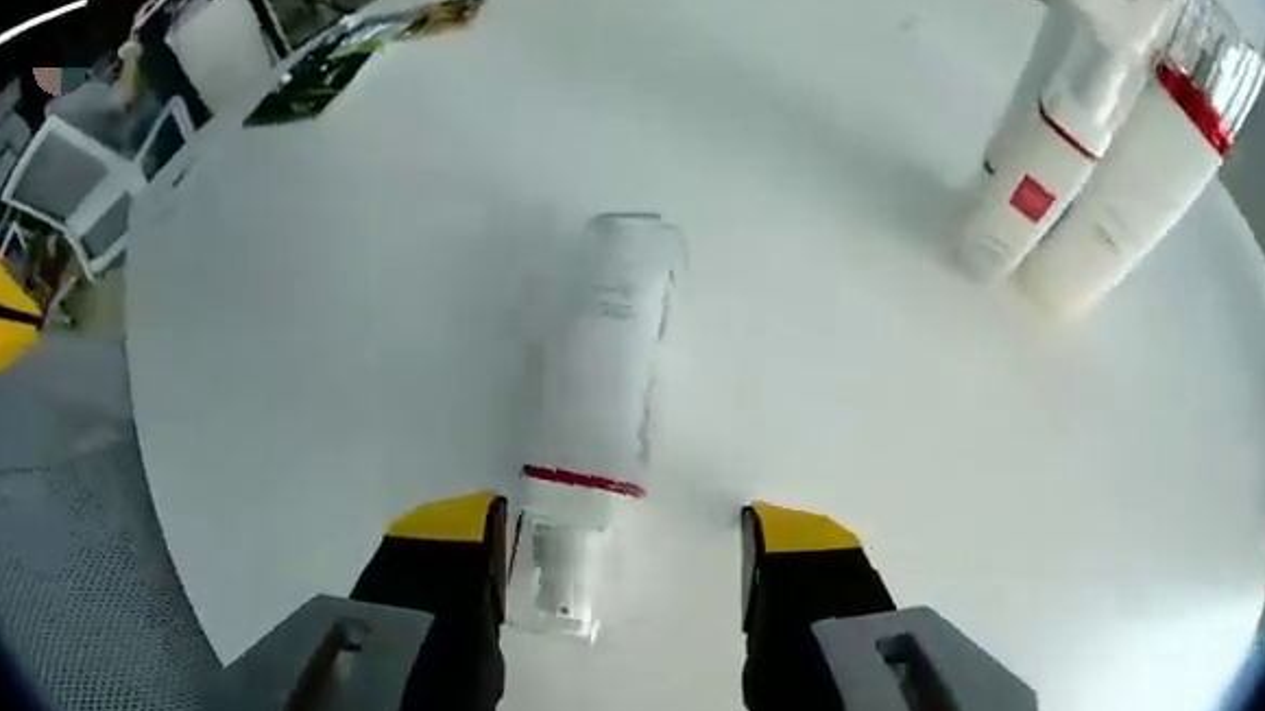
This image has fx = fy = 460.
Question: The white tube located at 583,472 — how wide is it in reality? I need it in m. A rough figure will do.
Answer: About 0.03 m

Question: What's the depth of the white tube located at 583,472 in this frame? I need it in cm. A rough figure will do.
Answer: About 11 cm

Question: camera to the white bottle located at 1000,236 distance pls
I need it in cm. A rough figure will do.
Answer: About 13 cm

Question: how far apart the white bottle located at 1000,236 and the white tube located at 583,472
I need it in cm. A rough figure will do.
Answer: About 16 cm

